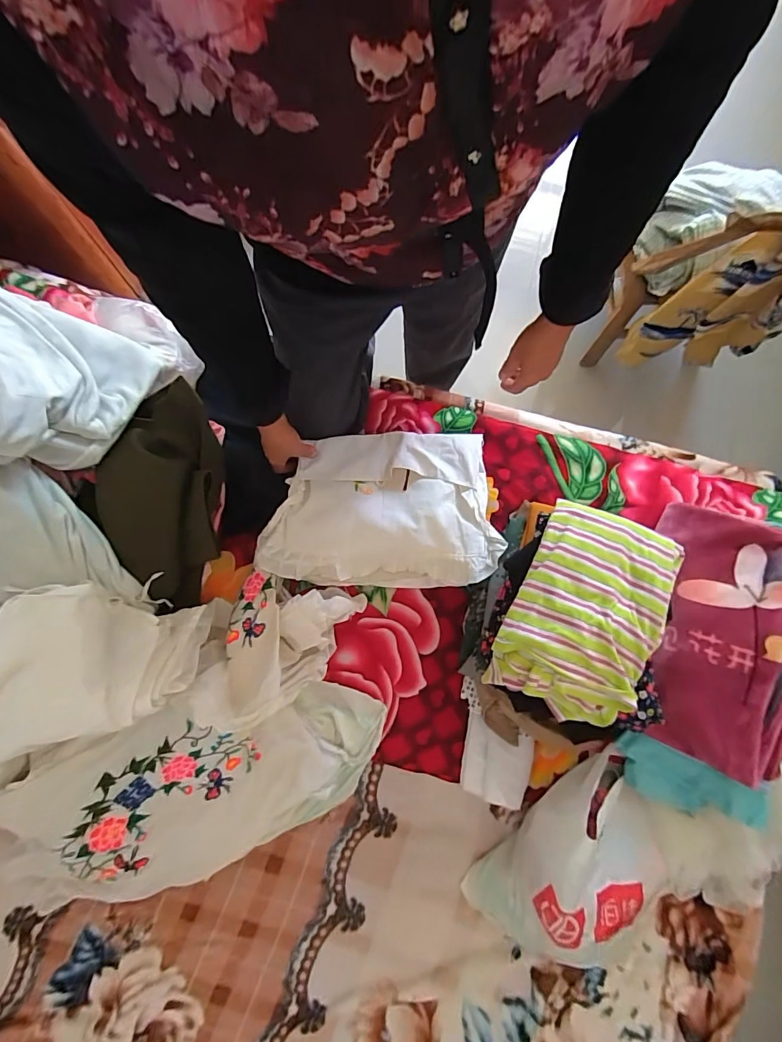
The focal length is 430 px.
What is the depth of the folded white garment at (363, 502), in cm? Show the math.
Edge pixels: (256, 543), (505, 543)
Actual size ≈ 41.5 cm
Size in pixels = 505 − 256 = 249 px
Distance from the camera = focal length × actual size ÷ size in pixels = 430 × 41.5 ÷ 249 = 71.7 cm
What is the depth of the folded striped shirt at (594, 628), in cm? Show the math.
Edge pixels: (629, 519), (557, 723)
Actual size ≈ 27.5 cm
Size in pixels = √((629 − 557)² + (723 − 519)²) = 216 px
Distance from the camera = focal length × actual size ÷ size in pixels = 430 × 27.5 ÷ 216 = 54.7 cm
